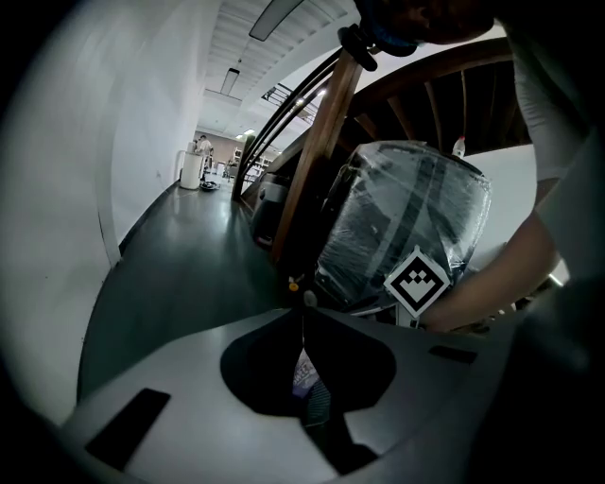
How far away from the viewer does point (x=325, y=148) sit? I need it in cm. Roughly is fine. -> Roughly 88 centimeters.
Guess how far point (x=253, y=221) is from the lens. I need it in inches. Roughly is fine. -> The camera is 58 inches from point (x=253, y=221).
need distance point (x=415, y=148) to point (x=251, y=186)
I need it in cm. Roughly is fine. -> Approximately 217 centimeters.
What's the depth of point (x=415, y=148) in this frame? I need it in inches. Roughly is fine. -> It's about 17 inches away.
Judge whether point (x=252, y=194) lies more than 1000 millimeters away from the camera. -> yes
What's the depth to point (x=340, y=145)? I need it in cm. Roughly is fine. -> It's about 116 centimeters away.
